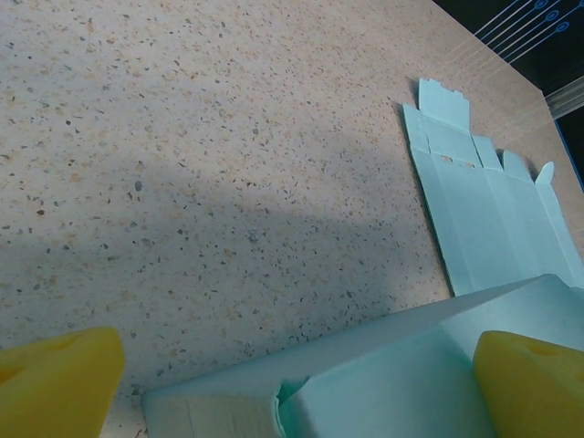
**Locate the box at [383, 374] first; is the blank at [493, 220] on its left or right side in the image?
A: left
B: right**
B

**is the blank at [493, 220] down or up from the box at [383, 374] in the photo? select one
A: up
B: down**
A

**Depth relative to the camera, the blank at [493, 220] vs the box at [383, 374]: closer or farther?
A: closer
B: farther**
B

